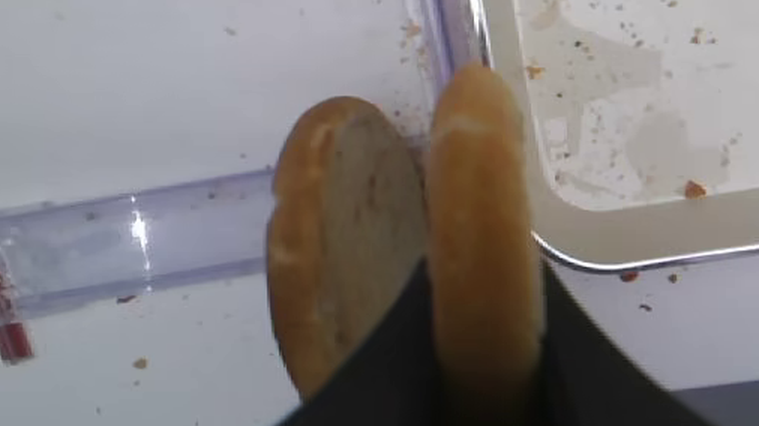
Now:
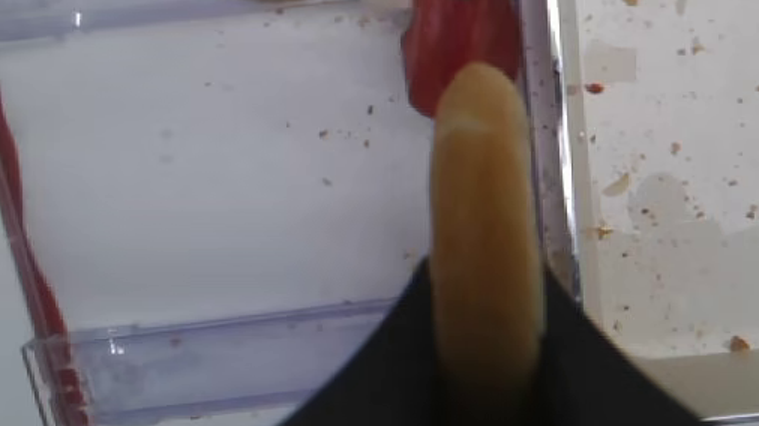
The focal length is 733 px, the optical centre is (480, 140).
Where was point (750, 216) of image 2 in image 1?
[695, 41]
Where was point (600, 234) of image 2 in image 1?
[531, 74]
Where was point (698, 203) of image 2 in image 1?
[636, 30]
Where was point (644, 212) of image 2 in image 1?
[577, 45]
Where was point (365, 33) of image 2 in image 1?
out of view
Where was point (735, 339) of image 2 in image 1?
[690, 184]
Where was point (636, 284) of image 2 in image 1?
[575, 128]
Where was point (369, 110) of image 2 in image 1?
out of view
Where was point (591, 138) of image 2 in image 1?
out of view
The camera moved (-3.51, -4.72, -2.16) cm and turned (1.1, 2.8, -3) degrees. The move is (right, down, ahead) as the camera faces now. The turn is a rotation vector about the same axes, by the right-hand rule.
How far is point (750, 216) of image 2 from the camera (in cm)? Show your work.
Same point in image 1: (695, 41)
Lens distortion: small
Without the rotation = (695, 41) rotated by (-1.1, -2.8, 3) degrees = (661, 67)
Disparity in y = 67 - 216 = -149 px
Pixels from centre = 67 - 140 = -73 px
Depth = (focal length * move down - pixels from centre * move ahead) / disparity = (733 * (-4.72) - (-73) * (-2.16)) / (-149) = (-3459.76 - 157.68) / (-149) = -3617.44 / (-149) = 24.3 cm
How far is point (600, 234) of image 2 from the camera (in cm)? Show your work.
Same point in image 1: (531, 74)
Lens distortion: small
Without the rotation = (531, 74) rotated by (-1.1, -2.8, 3) degrees = (498, 90)
Disparity in y = 90 - 234 = -144 px
Pixels from centre = 90 - 140 = -50 px
Depth = (focal length * move down - pixels from centre * move ahead) / disparity = (733 * (-4.72) - (-50) * (-2.16)) / (-144) = (-3459.76 - 108) / (-144) = -3567.76 / (-144) = 24.8 cm
